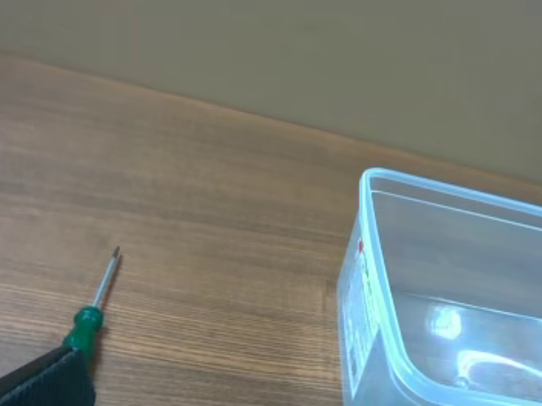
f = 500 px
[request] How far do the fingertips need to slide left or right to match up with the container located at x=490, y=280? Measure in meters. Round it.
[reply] Right: 0.12 m
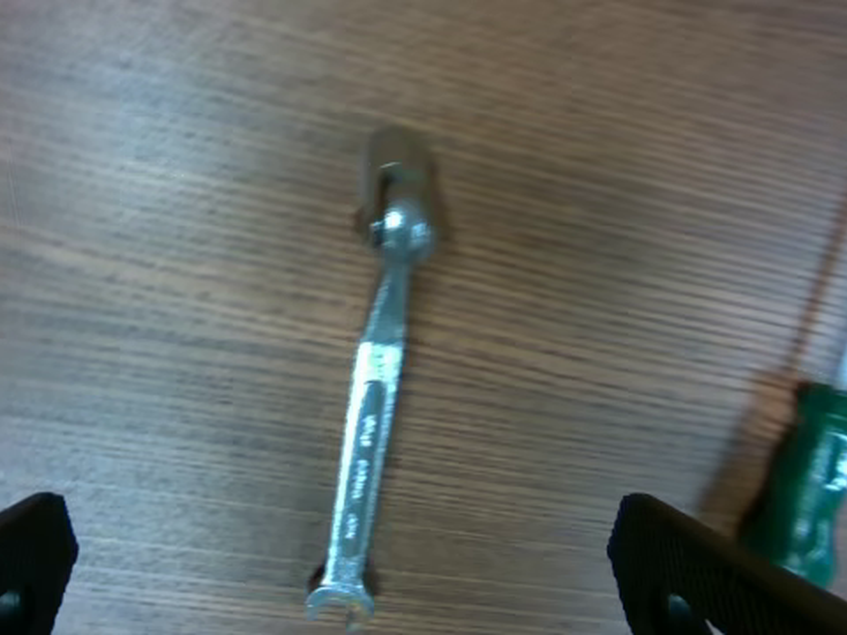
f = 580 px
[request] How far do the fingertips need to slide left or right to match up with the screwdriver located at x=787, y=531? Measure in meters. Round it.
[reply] Right: 0.12 m
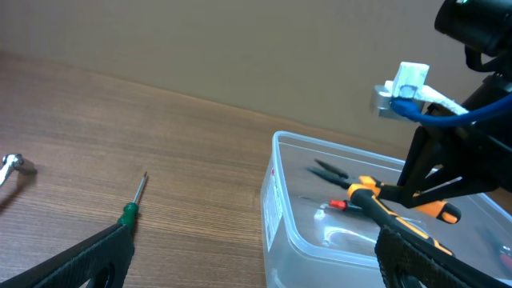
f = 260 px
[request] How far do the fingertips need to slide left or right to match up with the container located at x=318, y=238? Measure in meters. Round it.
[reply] Right: 0.08 m
